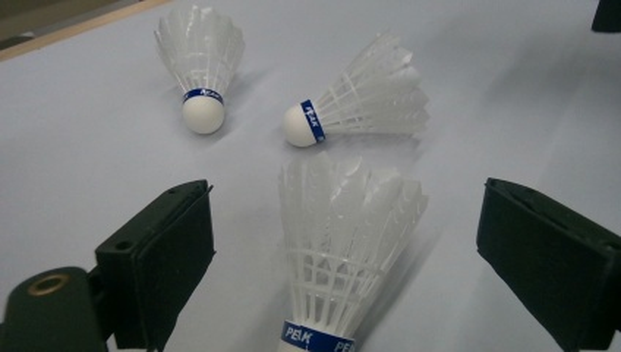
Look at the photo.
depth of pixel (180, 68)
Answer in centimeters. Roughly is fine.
21 centimeters.
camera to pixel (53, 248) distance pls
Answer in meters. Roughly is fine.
0.16 meters.
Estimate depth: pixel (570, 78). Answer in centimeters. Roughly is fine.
24 centimeters.
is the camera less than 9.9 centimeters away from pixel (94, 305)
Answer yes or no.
Yes.
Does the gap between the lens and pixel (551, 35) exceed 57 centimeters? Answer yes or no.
No.
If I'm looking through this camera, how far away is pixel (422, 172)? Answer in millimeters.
185 millimeters.
